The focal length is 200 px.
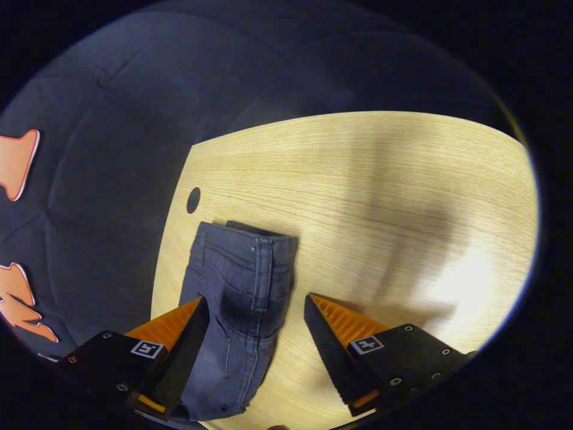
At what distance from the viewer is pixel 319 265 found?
148 millimetres

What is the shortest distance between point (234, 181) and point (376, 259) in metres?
0.21

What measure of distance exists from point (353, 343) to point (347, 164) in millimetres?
148

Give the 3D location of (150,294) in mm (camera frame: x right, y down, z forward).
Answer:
(-355, 246, 376)

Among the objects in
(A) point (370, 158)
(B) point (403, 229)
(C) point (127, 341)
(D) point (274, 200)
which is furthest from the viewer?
(D) point (274, 200)

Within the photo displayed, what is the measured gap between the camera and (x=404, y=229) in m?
0.12

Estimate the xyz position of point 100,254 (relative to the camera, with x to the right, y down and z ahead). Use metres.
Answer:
(-0.400, 0.099, 0.259)

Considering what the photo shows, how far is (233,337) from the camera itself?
14.1 cm

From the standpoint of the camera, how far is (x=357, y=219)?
0.459 ft

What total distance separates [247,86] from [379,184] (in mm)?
448

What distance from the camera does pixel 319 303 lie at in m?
0.12

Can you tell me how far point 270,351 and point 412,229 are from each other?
6.52 inches

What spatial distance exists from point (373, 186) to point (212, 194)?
240 mm

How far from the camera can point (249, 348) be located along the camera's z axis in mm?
131

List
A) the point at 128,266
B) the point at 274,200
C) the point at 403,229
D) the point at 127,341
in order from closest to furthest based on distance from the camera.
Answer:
the point at 127,341 → the point at 403,229 → the point at 274,200 → the point at 128,266

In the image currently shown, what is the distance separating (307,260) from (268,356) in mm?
113

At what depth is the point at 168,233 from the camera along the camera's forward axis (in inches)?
14.90

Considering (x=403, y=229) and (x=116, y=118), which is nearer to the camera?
(x=403, y=229)

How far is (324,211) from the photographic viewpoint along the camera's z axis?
0.16 metres

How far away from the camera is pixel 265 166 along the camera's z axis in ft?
0.74

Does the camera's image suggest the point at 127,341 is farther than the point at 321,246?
No

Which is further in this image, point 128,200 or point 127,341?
point 128,200

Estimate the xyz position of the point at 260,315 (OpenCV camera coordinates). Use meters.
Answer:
(-0.018, 0.093, 0.135)
